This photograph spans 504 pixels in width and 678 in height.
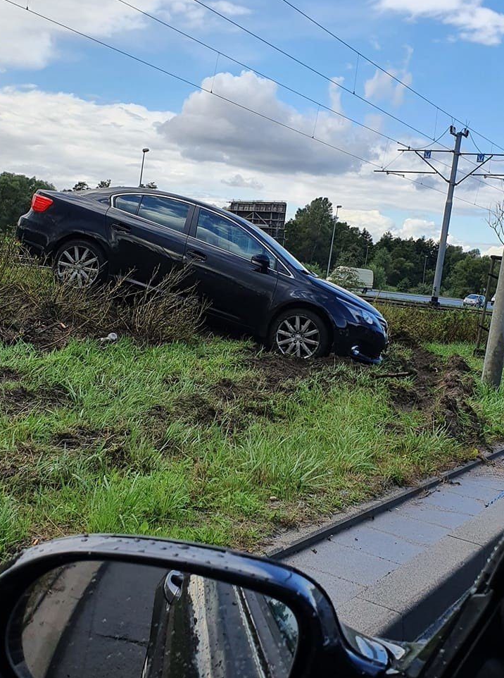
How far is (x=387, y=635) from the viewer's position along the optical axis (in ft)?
9.48

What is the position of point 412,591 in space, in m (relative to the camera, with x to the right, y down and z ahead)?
(0.72, 1.12, 3.26)

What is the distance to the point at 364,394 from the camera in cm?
722

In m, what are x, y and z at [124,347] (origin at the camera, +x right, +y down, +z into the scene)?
(-1.24, 0.07, 6.98)

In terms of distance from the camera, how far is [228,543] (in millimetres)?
3460

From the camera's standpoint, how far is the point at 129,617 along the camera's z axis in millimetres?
1222

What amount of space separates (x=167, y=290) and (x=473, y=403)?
361 centimetres

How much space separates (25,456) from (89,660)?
9.35ft

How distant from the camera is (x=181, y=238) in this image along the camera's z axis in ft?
28.6

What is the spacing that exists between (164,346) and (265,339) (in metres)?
1.68

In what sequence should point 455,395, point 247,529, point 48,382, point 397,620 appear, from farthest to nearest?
point 455,395 > point 48,382 > point 247,529 > point 397,620

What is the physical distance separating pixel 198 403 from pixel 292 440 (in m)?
0.85

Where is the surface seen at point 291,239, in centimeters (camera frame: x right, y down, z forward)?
(438, -1091, 7847)

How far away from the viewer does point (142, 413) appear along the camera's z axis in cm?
509

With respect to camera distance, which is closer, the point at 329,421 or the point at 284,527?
the point at 284,527

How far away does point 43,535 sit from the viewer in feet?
10.3

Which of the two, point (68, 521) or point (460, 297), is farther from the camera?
point (460, 297)

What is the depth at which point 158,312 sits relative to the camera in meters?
7.60

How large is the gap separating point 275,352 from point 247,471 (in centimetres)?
415

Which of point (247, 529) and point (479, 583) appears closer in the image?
point (479, 583)

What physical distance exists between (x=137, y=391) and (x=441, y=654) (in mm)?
4723

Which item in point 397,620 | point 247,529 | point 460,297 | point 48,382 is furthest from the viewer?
point 460,297

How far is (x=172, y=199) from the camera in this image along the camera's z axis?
8954 mm
